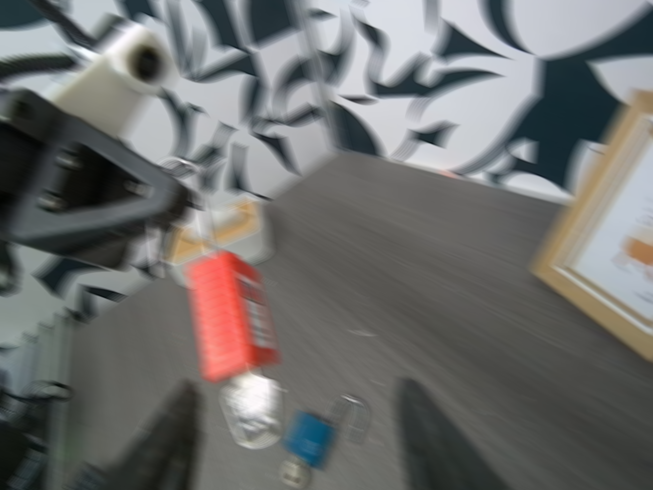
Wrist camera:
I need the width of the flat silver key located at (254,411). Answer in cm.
1.9
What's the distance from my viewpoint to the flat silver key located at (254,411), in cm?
12.1
